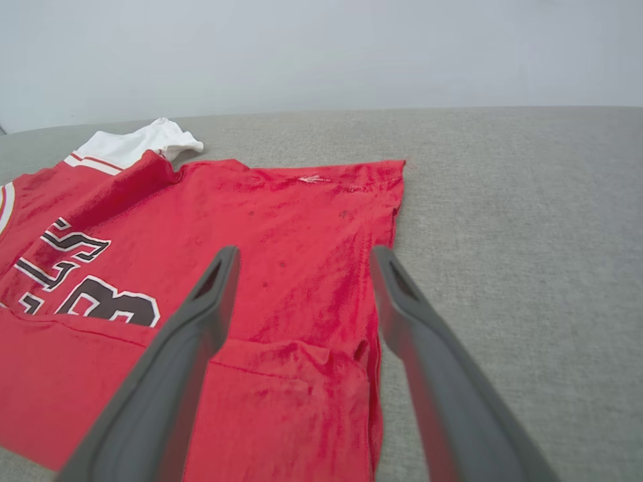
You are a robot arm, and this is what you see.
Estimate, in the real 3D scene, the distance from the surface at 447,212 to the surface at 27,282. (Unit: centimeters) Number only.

31.9

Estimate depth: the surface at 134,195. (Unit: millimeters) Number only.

282

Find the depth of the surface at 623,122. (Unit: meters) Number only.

0.327

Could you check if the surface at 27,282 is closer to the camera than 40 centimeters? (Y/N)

Y.

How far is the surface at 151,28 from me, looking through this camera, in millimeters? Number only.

553

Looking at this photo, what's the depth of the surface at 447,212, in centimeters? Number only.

24.6

